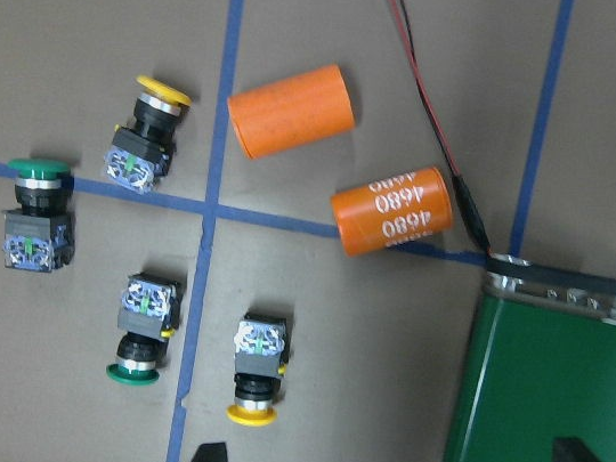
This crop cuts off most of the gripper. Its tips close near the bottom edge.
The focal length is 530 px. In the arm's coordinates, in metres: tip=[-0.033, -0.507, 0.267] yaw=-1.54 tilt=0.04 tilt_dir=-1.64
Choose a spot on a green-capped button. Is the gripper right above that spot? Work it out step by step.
Green-capped button: pixel (42, 169)
Where the gripper would land: (348, 295)
Offset right in the picture ≈ -0.212 m
Offset up in the picture ≈ 0.102 m
Picture right, in the arm's axes = (cos(yaw), sin(yaw)) = (cos(-1.54), sin(-1.54)) = (0.031, -1.000)
Picture up, in the arm's axes = (-sin(yaw), cos(yaw)) = (1.000, 0.031)
Move = offset right × picture right + offset up × picture up = -0.212 × (0.031, -1.000) + 0.102 × (1.000, 0.031) = (0.095, 0.215) m
Target = tip + move = (-0.033, -0.507) + (0.095, 0.215) = (0.062, -0.292) m
Distance to move = √(0.095² + 0.215²) = 0.235 m
Lined up (within 0.02 m)? 0.235 ≥ 0.02, so no
